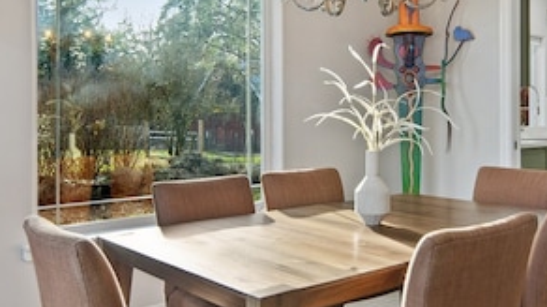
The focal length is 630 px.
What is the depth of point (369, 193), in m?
2.398
